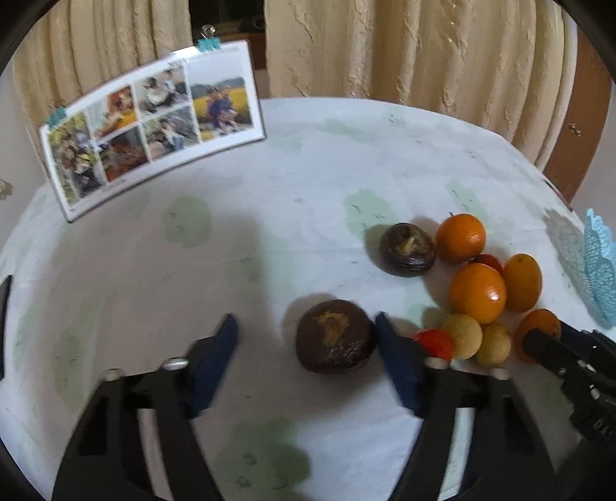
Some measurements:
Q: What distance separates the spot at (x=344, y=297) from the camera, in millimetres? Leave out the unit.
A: 142
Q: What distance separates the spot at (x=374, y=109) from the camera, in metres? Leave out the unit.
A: 0.336
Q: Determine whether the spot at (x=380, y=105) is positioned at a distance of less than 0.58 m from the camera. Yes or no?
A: yes
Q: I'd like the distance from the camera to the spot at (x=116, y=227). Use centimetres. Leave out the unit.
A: 18.2
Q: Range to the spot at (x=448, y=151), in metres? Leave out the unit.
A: 0.281
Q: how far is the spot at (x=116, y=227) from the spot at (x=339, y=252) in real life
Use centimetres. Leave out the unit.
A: 21.6
